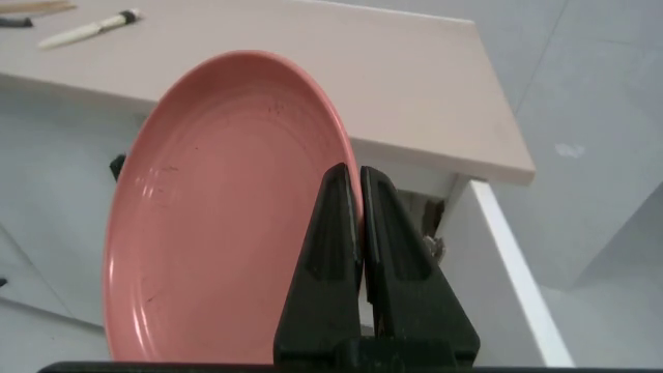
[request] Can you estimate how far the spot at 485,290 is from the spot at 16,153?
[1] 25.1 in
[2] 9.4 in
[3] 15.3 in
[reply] [1]
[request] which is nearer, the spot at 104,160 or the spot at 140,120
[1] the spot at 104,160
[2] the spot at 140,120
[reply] [2]
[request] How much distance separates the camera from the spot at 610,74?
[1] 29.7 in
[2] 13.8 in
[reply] [1]
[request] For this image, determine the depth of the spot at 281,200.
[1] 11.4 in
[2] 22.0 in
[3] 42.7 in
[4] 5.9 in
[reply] [4]
